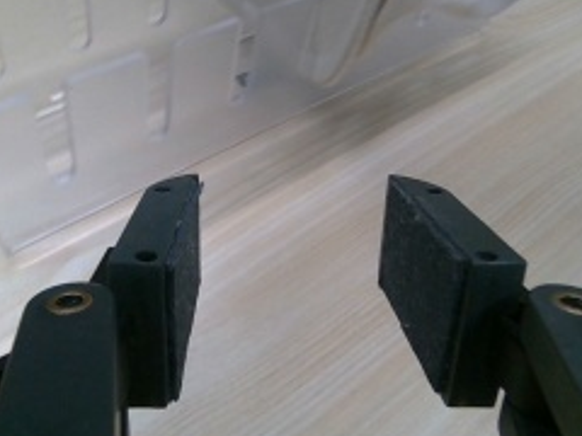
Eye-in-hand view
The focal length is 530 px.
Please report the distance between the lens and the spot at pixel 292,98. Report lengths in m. Maybe 0.245m.
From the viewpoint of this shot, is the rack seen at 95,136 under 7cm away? nope
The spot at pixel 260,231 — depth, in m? I'd say 0.217m.
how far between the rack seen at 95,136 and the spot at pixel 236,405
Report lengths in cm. Roughly 10.3cm.
